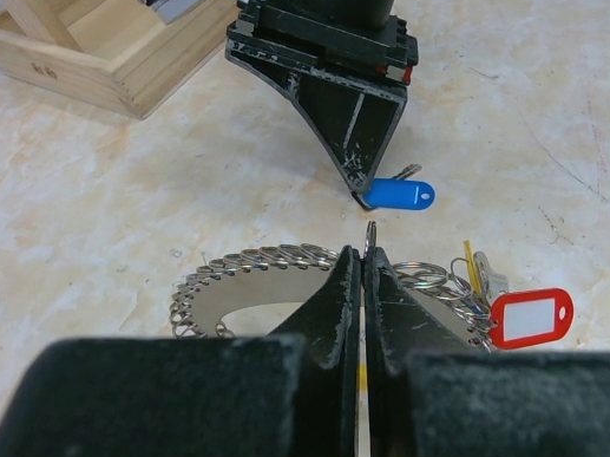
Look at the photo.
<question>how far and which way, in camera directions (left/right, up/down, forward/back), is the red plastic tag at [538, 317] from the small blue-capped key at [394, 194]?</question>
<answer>5.0 cm to the right, then 5.1 cm down, then 12.0 cm back</answer>
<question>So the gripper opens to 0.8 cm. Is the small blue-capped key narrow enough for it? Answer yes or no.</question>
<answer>No</answer>
